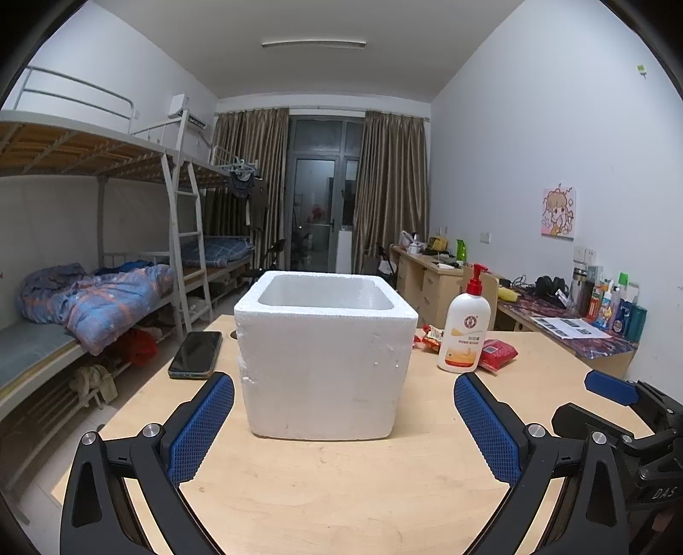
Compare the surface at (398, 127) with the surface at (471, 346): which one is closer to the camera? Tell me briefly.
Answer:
The nearer one is the surface at (471, 346).
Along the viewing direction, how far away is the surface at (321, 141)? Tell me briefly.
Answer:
348cm, roughly.
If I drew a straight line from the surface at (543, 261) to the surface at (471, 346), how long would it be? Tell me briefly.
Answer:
It's about 138cm.
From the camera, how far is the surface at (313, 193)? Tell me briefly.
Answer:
That's 370cm.
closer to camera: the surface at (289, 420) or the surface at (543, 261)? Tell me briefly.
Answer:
It looks like the surface at (289, 420) is nearer.
